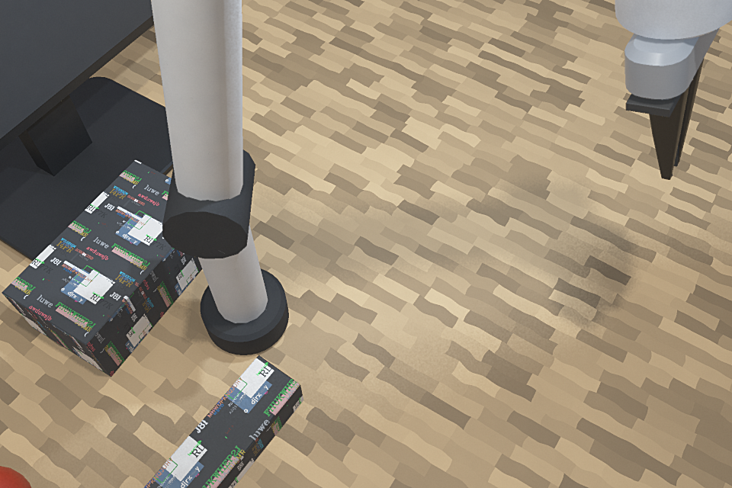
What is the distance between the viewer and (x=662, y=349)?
61.5 centimetres

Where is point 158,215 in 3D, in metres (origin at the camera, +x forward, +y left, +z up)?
(0.615, 0.185, 0.025)

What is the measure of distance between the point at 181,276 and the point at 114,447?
15.7 cm

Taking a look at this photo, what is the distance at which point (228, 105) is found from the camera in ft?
1.261

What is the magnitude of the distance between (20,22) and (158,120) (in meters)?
0.190

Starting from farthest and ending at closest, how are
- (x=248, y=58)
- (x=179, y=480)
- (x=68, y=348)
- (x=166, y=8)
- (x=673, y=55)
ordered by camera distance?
(x=248, y=58), (x=68, y=348), (x=179, y=480), (x=673, y=55), (x=166, y=8)

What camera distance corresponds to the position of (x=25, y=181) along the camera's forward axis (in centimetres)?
70.8

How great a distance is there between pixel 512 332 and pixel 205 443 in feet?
0.924

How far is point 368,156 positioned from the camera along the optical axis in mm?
739

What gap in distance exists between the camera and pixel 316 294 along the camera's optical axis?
646 millimetres

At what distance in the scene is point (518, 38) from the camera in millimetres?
843

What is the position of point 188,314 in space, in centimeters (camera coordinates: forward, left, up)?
(63.5, 16.3, -6.5)

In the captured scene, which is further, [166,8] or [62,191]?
[62,191]

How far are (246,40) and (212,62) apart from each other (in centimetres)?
51.7

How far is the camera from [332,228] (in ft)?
2.256

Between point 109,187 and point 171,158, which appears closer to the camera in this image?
point 109,187

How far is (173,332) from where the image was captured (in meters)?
0.625

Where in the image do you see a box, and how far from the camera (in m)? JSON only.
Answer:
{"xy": [107, 273], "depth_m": 0.582}
